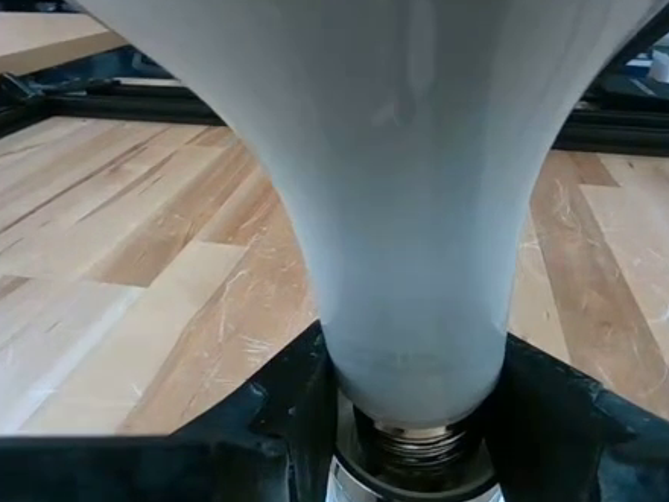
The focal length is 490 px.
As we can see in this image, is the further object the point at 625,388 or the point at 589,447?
the point at 625,388

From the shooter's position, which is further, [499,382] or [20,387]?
[20,387]

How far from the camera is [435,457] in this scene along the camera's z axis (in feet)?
0.28

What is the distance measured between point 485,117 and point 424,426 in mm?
54

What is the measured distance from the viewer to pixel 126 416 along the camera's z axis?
0.652 feet

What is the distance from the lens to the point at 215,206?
0.35 m

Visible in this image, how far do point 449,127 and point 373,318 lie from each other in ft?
0.11

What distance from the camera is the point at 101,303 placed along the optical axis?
0.855 ft

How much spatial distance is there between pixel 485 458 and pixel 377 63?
76 millimetres

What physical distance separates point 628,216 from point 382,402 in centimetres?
32.7

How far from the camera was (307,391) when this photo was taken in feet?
0.23

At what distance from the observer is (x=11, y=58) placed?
0.57 meters

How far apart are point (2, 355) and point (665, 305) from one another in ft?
1.09

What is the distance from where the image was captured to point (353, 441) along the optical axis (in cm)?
9.3

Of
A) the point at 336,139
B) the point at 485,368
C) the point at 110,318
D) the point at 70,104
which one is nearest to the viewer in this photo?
the point at 336,139

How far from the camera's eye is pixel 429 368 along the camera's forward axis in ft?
0.26

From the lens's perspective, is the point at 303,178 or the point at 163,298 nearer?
the point at 303,178

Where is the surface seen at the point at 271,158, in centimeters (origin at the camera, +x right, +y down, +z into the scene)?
(-0.8, -1.2, 6.5)

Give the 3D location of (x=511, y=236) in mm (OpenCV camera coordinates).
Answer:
(26, -2, 71)

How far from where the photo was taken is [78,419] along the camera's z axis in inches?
7.78

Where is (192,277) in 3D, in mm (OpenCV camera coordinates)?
(-80, 15, 279)

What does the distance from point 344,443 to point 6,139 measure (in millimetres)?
515

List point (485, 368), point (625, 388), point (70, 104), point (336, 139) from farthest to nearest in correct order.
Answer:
point (70, 104) → point (625, 388) → point (485, 368) → point (336, 139)
